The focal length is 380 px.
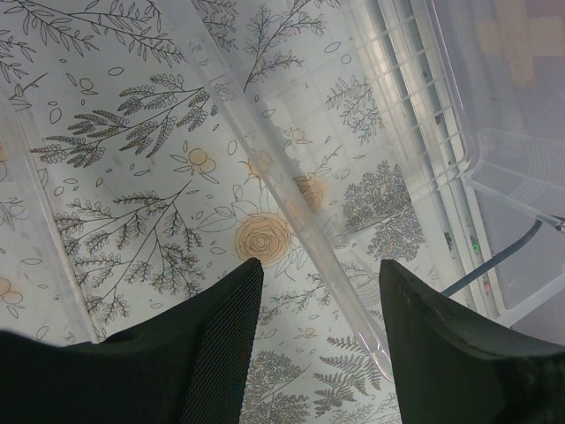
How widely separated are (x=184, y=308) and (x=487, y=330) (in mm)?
67

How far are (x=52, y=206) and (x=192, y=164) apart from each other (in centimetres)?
8.0

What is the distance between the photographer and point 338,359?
12.84 inches

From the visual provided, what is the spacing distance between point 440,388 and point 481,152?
0.809 feet

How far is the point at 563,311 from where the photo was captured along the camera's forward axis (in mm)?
315

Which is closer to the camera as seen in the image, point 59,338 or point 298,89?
point 298,89

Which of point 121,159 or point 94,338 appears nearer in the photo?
point 121,159

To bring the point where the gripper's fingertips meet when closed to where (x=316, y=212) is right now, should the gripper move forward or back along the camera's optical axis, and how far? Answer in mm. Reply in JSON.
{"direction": "forward", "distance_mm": 121}

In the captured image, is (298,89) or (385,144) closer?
(298,89)

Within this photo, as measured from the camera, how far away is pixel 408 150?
0.268m

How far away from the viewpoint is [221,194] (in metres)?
0.250

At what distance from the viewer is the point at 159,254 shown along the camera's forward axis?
0.255 meters

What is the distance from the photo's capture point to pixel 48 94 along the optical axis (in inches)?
8.27

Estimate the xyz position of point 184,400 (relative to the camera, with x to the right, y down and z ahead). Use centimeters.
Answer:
(-1.7, 3.4, 7.1)

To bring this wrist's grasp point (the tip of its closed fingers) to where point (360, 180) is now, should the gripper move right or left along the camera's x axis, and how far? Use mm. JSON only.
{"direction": "right", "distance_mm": 41}

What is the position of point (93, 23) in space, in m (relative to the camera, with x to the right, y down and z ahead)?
(-0.095, -0.095, 0.203)

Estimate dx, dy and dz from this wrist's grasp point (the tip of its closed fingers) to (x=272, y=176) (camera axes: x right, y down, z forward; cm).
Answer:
(-2.1, -4.3, 10.4)

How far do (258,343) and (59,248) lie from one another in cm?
15.1

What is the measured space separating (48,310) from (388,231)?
9.29 inches

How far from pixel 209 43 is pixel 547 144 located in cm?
20.6

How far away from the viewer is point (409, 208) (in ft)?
0.938

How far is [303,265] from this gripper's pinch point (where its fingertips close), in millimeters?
136

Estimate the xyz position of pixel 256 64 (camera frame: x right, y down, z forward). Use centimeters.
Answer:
(-1.5, -8.6, 22.6)

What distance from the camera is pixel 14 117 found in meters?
0.211

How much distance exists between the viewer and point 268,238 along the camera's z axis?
0.269 m
